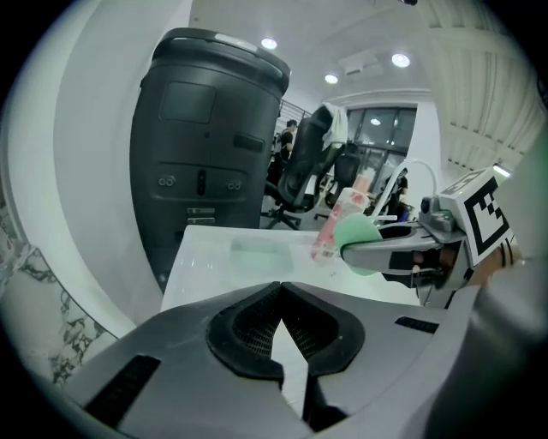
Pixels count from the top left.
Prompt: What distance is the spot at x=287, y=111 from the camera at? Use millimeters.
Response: 4443 mm

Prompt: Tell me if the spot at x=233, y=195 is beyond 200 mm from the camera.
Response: yes

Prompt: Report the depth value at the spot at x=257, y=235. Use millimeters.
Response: 293 mm

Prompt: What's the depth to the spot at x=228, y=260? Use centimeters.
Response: 22.1 cm

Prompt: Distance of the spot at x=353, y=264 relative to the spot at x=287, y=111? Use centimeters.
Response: 626.8 cm

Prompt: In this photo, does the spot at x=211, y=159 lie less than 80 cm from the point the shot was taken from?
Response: yes

